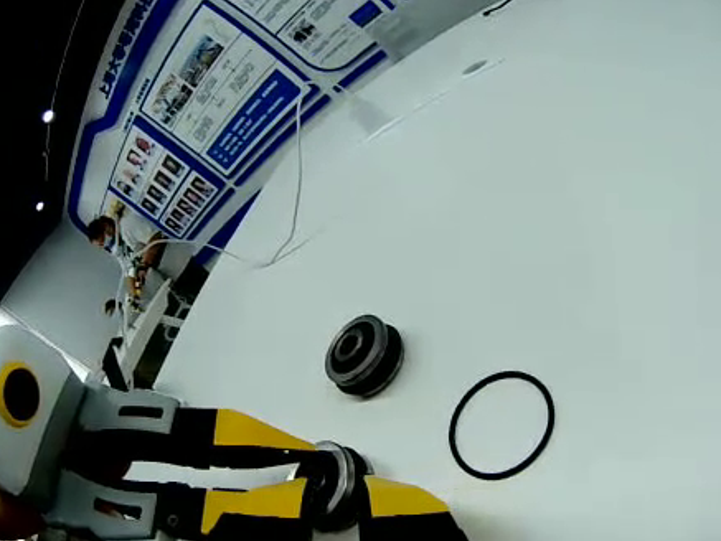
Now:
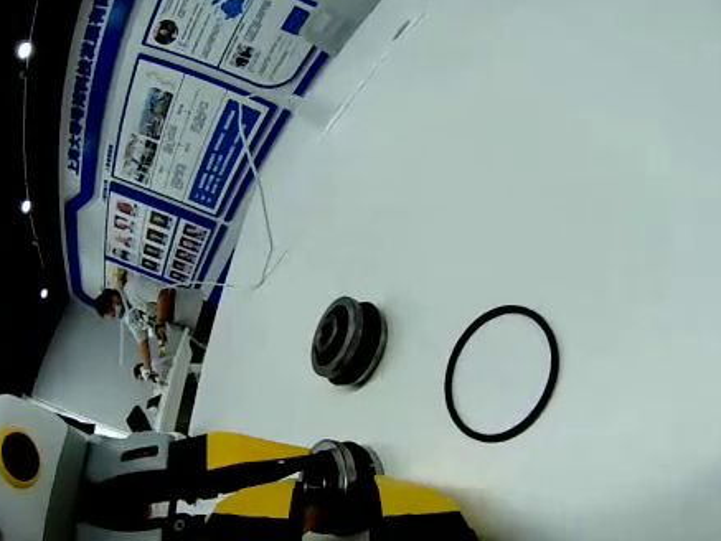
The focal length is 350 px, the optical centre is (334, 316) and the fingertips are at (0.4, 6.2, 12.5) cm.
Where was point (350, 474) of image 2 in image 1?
[350, 479]
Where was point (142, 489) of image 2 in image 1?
[137, 447]
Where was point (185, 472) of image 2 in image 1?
[188, 441]
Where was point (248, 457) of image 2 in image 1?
[255, 441]
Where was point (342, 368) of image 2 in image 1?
[356, 381]
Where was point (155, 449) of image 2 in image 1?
[159, 411]
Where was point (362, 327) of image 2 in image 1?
[385, 350]
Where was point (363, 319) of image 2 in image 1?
[388, 342]
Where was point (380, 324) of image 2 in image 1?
[399, 350]
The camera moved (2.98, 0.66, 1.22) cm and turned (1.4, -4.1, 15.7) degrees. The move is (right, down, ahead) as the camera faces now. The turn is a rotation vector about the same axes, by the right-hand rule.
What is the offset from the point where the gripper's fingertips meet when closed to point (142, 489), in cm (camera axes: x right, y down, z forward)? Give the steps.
Match in image 1: (137, 447)
Lens distortion: too large to triangulate
Depth by eye ~ 13.9 cm
Right of the camera ~ -9.5 cm
Down from the camera ~ 8.6 cm
From the fingertips = (right, down, depth) - fingertips = (-9.5, 8.6, 13.9) - (0.4, 6.2, 12.5) = (-9.9, 2.4, 1.4) cm
Between the fingers? no
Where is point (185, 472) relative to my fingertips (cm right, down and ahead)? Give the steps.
Match in image 1: (188, 441)
Lens distortion: too large to triangulate
Depth by eye ~ 13.9 cm
Right of the camera ~ -6.9 cm
Down from the camera ~ 7.2 cm
From the fingertips = (right, down, depth) - fingertips = (-6.9, 7.2, 13.9) - (0.4, 6.2, 12.5) = (-7.3, 1.0, 1.4) cm
Between the fingers? no
